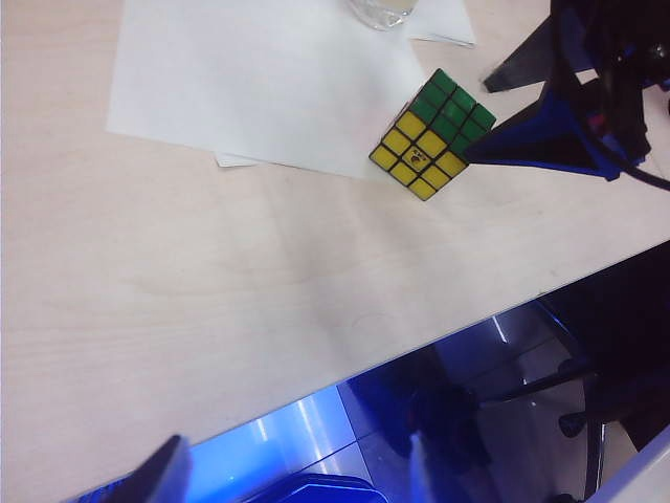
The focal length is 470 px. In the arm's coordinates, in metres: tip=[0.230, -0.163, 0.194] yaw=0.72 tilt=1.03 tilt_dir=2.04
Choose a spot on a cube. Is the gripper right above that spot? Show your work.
Cube: pixel (432, 149)
Spot straight below the gripper: (190, 474)
Error right in the picture ≈ 0.123 m
Error up in the picture ≈ 0.205 m
Picture right, in the arm's axes = (cos(yaw), sin(yaw)) = (cos(0.72), sin(0.72)) = (0.752, 0.659)
Picture up, in the arm's axes = (-sin(yaw), cos(yaw)) = (-0.659, 0.752)
Move = error right × picture right + error up × picture up = 0.123 × (0.752, 0.659) + 0.205 × (-0.659, 0.752) = (-0.043, 0.235) m
New position = tip + move = (0.230, -0.163) + (-0.043, 0.235) = (0.187, 0.072) m
Distance to move = √((-0.043)² + 0.235²) = 0.239 m
Lined up (within 0.02 m)? 0.239 ≥ 0.02, so no
